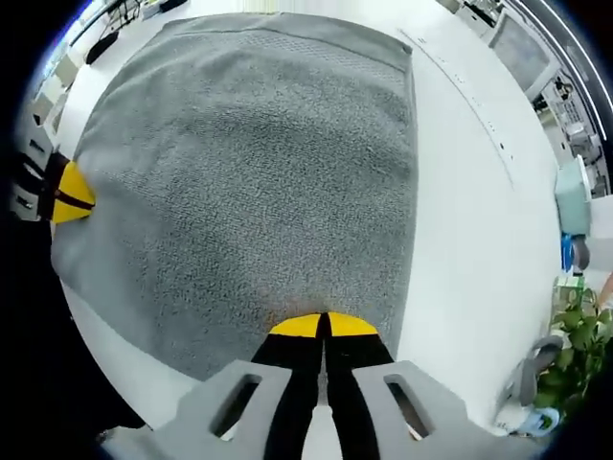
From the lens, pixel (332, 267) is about 11.9 cm away.
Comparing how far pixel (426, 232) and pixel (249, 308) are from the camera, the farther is pixel (426, 232).
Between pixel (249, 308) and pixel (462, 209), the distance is 18.5 cm.
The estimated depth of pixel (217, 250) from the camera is 10.8 cm.
